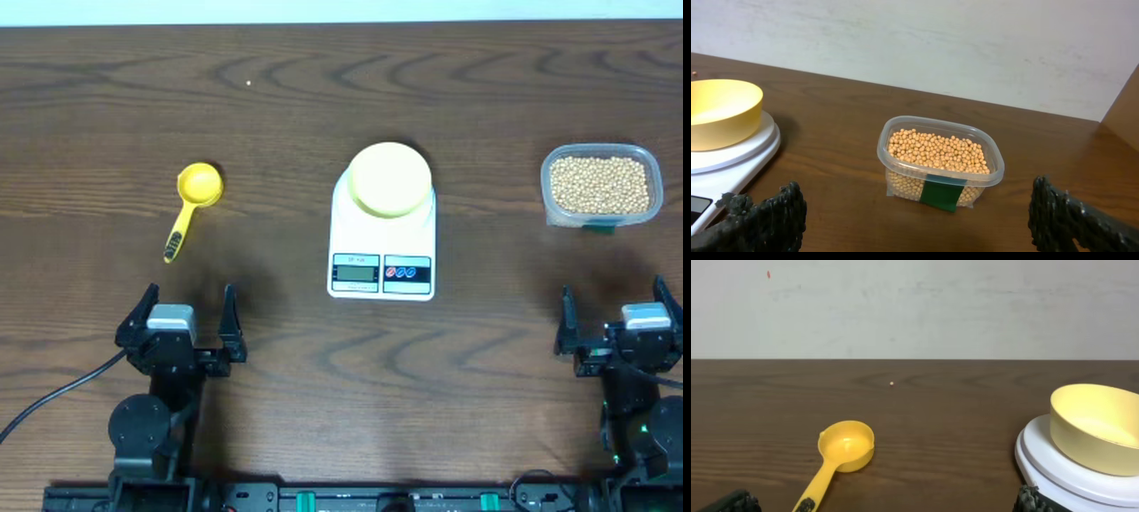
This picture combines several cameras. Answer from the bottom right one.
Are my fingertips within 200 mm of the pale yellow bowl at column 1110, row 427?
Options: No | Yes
No
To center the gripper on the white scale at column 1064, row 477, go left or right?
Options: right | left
right
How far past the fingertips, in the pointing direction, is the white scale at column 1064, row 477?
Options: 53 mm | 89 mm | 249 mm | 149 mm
149 mm
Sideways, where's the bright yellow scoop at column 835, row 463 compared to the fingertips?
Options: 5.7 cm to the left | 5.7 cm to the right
5.7 cm to the left
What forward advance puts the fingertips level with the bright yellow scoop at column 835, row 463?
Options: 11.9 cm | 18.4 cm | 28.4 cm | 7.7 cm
18.4 cm
